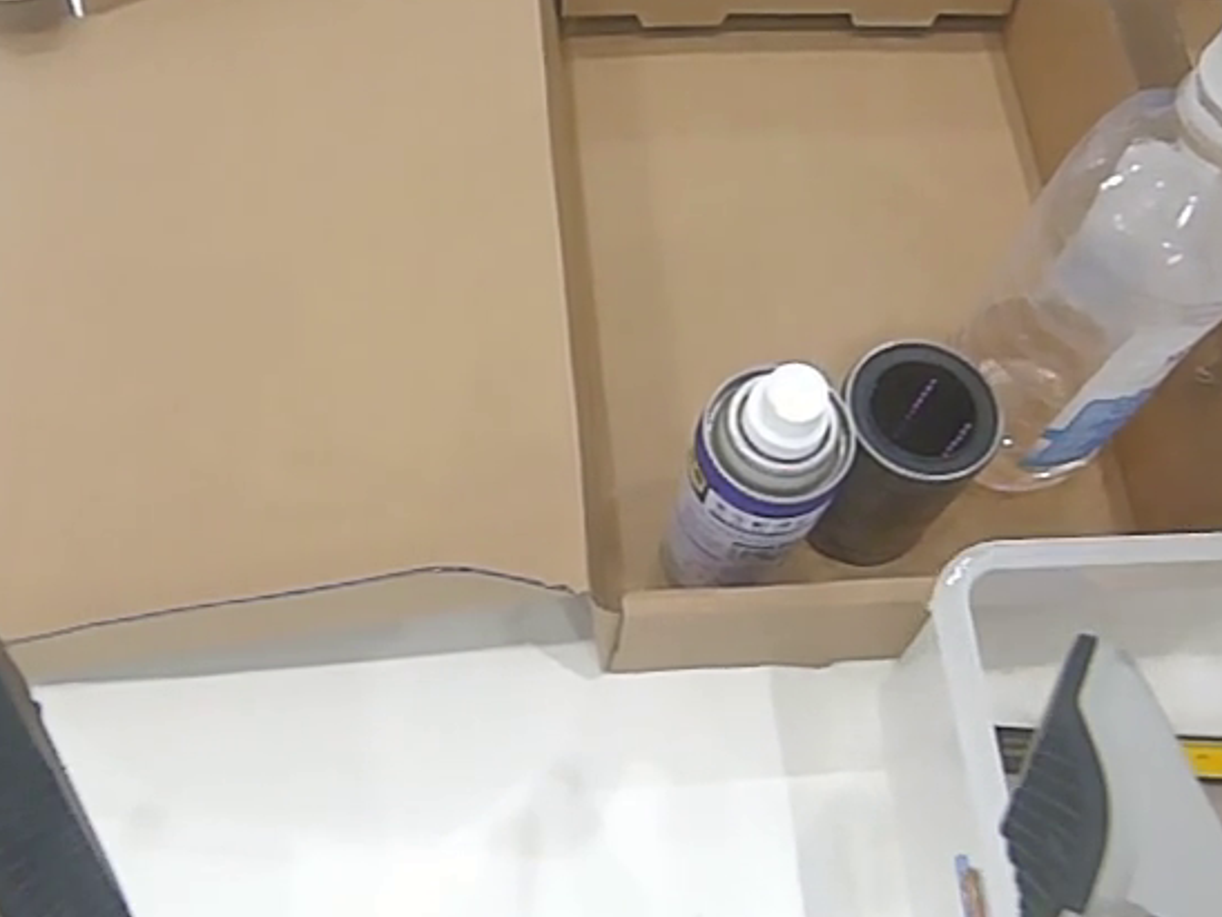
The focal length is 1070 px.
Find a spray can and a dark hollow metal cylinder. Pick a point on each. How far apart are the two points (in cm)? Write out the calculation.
Spray can: at (770, 460), depth ~ 29.2 cm
Dark hollow metal cylinder: at (928, 427), depth ~ 34.1 cm
Difference in the image plane ~ 6.5 cm
Depth difference = 34.1 - 29.2 = 4.9 cm
Straight-line distance = sqrt(difference in the image plane**2 + depth difference**2) = sqrt(6.5**2 + 4.9**2) = 8.1 cm
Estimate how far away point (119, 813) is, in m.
0.355
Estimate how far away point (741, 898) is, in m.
0.349
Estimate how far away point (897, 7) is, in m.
0.465
